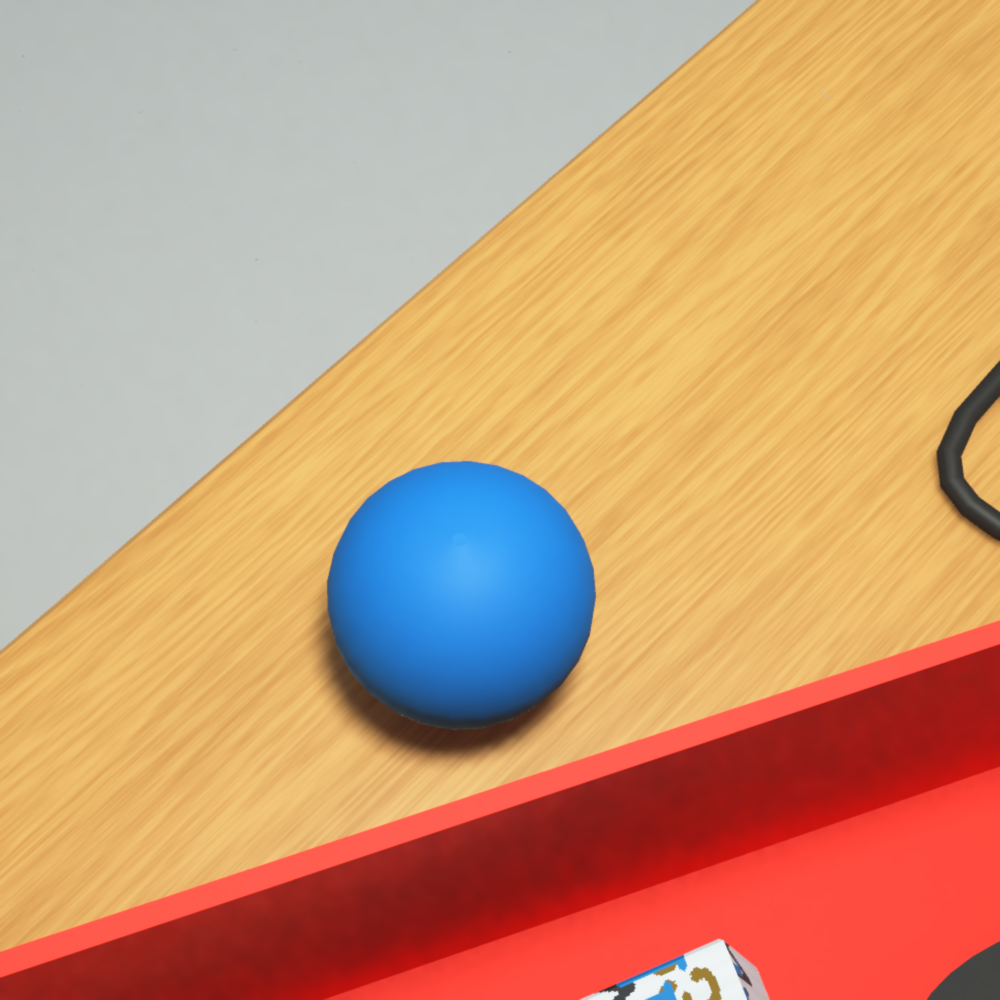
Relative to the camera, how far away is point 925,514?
49.4 cm

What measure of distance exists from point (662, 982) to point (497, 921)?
0.312ft

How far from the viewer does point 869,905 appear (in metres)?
0.445

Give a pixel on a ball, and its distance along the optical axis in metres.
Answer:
[461, 595], 0.414 metres

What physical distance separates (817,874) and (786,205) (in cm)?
20.2

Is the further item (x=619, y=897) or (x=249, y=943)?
(x=619, y=897)

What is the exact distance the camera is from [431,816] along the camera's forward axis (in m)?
0.335

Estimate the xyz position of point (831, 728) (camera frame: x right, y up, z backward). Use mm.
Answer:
(67, -46, -365)

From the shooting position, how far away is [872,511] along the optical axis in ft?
1.623

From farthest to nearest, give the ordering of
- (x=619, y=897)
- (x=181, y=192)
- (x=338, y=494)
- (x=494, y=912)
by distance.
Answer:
(x=181, y=192)
(x=338, y=494)
(x=619, y=897)
(x=494, y=912)

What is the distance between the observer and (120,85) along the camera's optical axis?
1.478 m

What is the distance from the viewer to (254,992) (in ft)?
1.319

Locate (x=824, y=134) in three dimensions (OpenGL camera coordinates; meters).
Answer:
(0.099, 0.112, -0.549)

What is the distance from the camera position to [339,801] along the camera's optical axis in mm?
459

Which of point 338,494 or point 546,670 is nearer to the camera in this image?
point 546,670

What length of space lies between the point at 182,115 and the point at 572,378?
103.2 cm

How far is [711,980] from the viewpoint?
0.329 meters

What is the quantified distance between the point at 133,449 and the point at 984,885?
3.213 feet
